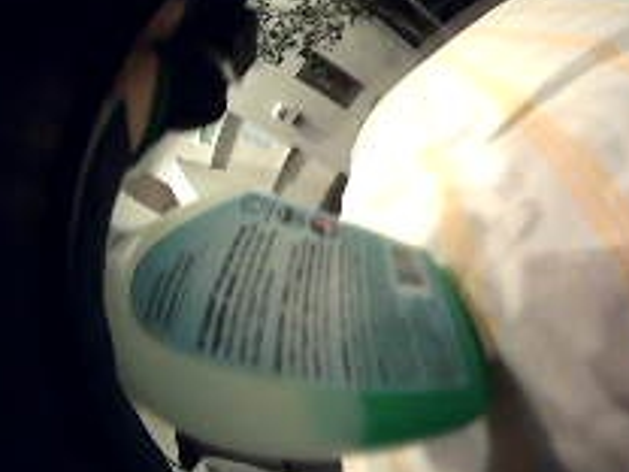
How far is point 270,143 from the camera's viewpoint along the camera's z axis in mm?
1624

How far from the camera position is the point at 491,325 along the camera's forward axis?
2.31 inches

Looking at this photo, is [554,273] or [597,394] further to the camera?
[554,273]

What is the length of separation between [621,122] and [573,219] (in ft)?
0.13

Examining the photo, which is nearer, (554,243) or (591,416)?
(591,416)

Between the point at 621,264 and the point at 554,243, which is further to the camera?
the point at 554,243

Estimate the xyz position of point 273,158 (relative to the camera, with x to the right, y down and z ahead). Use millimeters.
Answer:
(-308, -484, 1657)

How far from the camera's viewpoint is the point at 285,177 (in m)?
1.70

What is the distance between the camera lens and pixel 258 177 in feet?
5.66

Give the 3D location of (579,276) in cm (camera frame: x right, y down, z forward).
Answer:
(6.2, 1.0, 3.4)

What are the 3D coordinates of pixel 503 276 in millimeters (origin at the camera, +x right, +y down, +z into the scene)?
(57, 13, 59)

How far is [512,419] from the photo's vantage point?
40mm

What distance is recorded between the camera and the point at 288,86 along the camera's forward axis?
4.384 feet

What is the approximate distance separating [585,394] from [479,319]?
42 mm

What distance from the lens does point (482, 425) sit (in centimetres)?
4.9

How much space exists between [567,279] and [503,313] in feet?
0.08

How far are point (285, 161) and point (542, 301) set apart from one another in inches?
66.69

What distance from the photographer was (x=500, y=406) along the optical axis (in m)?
0.04

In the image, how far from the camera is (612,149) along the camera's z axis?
0.098 ft

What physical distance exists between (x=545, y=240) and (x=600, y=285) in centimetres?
2.3
